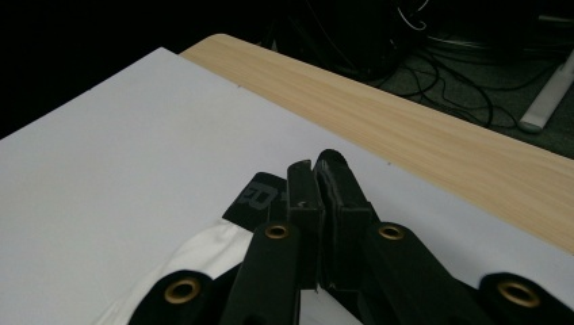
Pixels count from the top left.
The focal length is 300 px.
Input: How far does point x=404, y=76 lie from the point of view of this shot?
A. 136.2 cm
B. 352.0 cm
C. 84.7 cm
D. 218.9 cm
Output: A
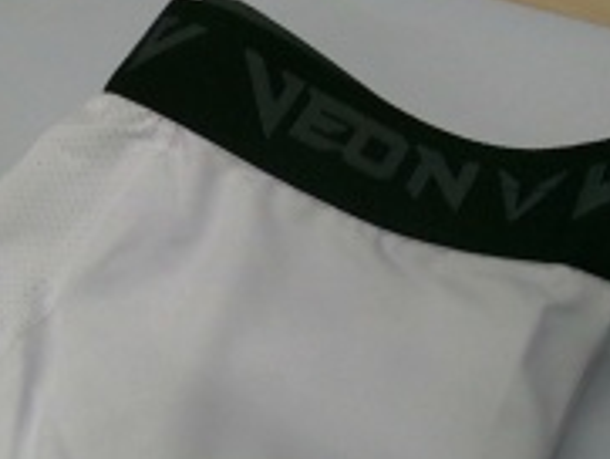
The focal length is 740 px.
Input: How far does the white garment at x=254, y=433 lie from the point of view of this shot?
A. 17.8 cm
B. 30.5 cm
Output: A
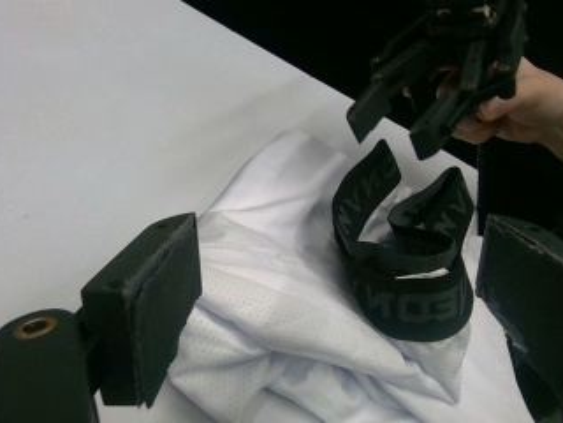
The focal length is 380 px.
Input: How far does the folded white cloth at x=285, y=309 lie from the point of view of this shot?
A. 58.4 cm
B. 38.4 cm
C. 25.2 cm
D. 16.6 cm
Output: D
